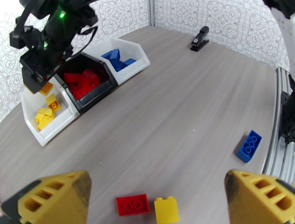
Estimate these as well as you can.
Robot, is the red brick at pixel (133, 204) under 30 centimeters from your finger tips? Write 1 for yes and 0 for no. 1
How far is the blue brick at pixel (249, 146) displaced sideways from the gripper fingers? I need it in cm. I'd say 18.2 centimeters right.
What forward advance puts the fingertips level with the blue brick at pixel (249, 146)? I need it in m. 0.128 meters or so.
